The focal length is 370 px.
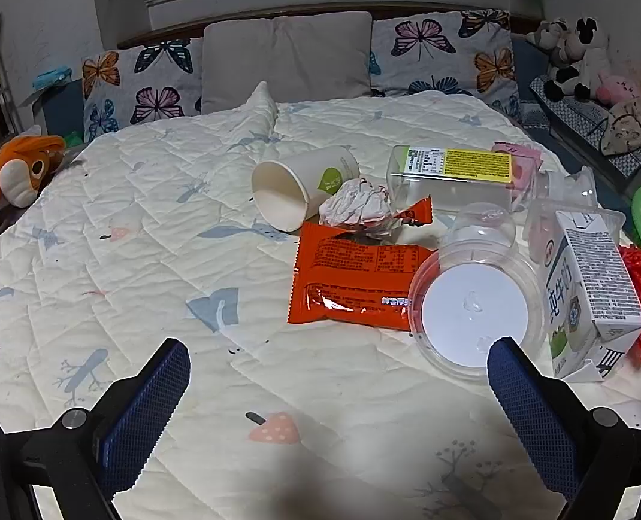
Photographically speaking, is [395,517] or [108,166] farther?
[108,166]

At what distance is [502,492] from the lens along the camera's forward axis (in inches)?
5.92

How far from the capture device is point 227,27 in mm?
1064

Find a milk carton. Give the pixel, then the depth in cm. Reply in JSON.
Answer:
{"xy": [597, 292], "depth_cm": 16.4}

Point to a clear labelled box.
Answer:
[456,175]

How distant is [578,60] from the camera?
96.3 cm

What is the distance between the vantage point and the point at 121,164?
493mm

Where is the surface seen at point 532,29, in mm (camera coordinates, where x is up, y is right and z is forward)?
(944, 874, 1113)

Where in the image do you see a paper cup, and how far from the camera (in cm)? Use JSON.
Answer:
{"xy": [304, 190], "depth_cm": 28.5}

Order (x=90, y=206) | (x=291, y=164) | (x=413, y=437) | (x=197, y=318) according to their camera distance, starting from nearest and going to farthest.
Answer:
(x=413, y=437), (x=197, y=318), (x=291, y=164), (x=90, y=206)

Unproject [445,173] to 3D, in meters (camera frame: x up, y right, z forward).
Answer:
(0.072, 0.105, 0.292)

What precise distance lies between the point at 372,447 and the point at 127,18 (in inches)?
78.90

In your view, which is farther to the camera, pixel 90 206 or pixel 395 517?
pixel 90 206

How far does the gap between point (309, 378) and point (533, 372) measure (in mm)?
158

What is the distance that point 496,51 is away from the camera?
3.403ft

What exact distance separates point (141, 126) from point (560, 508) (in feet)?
2.59

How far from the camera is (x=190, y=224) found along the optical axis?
1.172 ft

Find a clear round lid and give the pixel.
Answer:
(474, 310)

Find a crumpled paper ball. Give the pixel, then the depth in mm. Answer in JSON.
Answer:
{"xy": [357, 202], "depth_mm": 281}

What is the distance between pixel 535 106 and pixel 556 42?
289 millimetres

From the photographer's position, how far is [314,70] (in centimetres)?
107.3

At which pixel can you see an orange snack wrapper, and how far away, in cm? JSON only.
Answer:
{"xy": [354, 280], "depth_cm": 25.4}

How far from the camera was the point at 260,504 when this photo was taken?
6.38 inches
